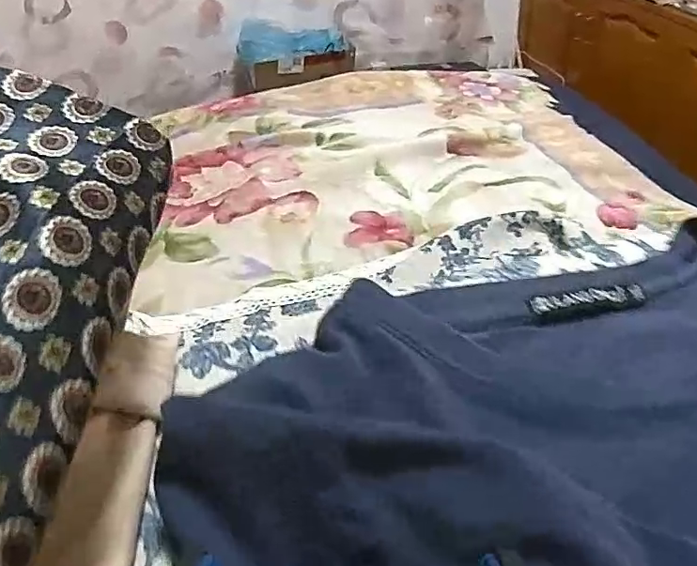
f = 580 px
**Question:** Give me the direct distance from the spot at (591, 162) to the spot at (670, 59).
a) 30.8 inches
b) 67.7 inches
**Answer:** a

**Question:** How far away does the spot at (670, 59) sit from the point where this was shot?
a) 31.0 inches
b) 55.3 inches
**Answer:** b

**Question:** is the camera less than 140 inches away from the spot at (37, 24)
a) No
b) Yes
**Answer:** b

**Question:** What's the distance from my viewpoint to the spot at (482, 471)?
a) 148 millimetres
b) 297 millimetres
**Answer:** a

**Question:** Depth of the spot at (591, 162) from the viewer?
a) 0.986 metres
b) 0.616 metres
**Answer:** a

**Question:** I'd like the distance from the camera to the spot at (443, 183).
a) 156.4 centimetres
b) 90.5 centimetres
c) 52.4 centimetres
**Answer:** b

